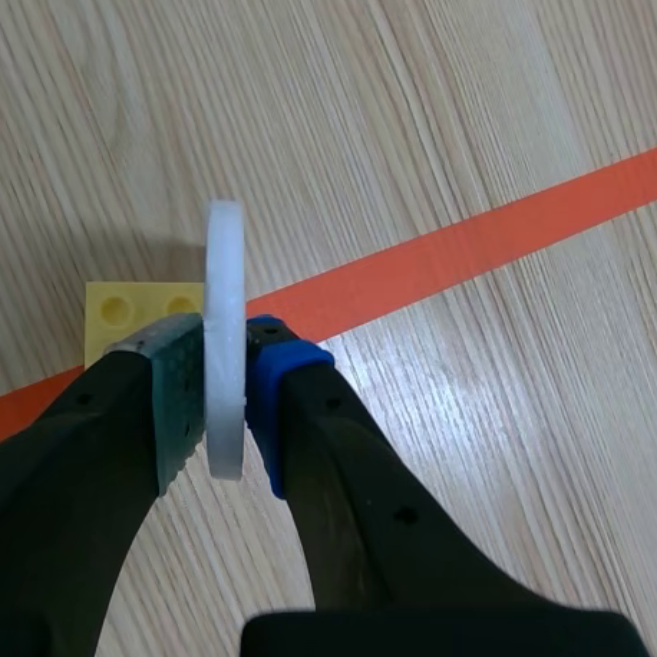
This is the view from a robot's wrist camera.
Operator: What length does the white disc have?
Robot: 1.9 inches
